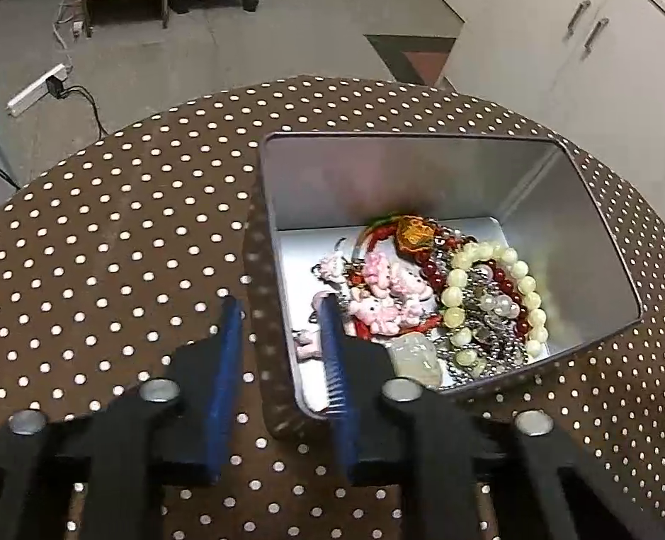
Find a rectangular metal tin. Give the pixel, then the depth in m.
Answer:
[589, 222], 0.170 m

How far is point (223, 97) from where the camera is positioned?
9.10 inches

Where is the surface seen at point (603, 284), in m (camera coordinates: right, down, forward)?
(0.118, 0.011, 0.165)

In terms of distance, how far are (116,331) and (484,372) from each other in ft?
0.513

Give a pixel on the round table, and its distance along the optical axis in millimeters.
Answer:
(108, 258), 172 millimeters

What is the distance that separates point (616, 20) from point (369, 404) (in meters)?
1.060

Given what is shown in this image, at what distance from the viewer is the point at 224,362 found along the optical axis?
0.093 meters

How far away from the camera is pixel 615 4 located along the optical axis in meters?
0.698

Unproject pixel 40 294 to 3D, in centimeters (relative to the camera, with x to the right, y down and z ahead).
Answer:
(-12.2, 1.5, 15.6)

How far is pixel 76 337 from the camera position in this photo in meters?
0.153

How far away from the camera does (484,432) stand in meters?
0.077

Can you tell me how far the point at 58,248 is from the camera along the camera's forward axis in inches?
6.58

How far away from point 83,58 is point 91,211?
1.319 m

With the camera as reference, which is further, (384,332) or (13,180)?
(13,180)

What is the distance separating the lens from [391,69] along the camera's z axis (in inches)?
56.09

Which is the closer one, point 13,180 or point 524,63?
point 13,180

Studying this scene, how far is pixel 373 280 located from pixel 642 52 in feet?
3.094

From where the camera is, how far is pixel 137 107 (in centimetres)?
107.7

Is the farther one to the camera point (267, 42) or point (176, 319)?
point (267, 42)
